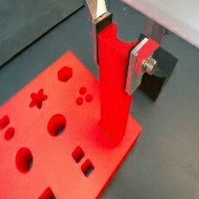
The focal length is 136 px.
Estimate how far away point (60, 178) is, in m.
0.217
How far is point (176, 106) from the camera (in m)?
0.330
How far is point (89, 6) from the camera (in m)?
0.114
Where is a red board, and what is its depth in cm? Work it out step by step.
Position in the image: (52, 158)
Opposite edges: (9, 100), (98, 195)
Size in the image = sqrt((98 - 9)^2 + (195 - 100)^2) = 130 px
Real size: about 22.7 cm
Distance = focal length * real size / size in the image = 136 * 22.7 / 130 = 23.7 cm
